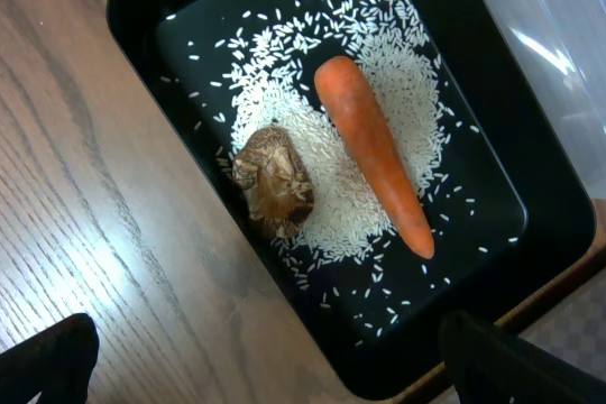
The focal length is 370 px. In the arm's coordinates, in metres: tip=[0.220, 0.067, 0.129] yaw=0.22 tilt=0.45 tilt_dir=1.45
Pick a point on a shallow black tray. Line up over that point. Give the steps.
Shallow black tray: at (532, 207)
Where the gripper would land: (234, 246)
Error right in the picture ~ 0.207 m
Error up in the picture ~ 0.027 m
Picture right, in the arm's axes = (cos(yaw), sin(yaw)) = (cos(0.22), sin(0.22)) = (0.976, 0.218)
Picture up, in the arm's axes = (-sin(yaw), cos(yaw)) = (-0.218, 0.976)
Move = error right * picture right + error up * picture up = 0.207 * (0.976, 0.218) + 0.027 * (-0.218, 0.976) = (0.196, 0.071) m
New position = tip + move = (0.220, 0.067) + (0.196, 0.071) = (0.416, 0.138) m
Distance to move = sqrt(0.196**2 + 0.071**2) = 0.208 m
Lined up before the move (within 0.02 m)? 0.208 >= 0.02, so no
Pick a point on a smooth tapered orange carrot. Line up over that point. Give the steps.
Smooth tapered orange carrot: at (346, 93)
Where the gripper would land: (234, 246)
Error right in the picture ~ 0.062 m
Error up in the picture ~ 0.093 m
Picture right, in the arm's axes = (cos(yaw), sin(yaw)) = (cos(0.22), sin(0.22)) = (0.976, 0.218)
Picture up, in the arm's axes = (-sin(yaw), cos(yaw)) = (-0.218, 0.976)
Move = error right * picture right + error up * picture up = 0.062 * (0.976, 0.218) + 0.093 * (-0.218, 0.976) = (0.040, 0.104) m
New position = tip + move = (0.220, 0.067) + (0.040, 0.104) = (0.260, 0.171) m
Distance to move = sqrt(0.040**2 + 0.104**2) = 0.111 m
Lined up before the move (within 0.02 m)? 0.111 >= 0.02, so no
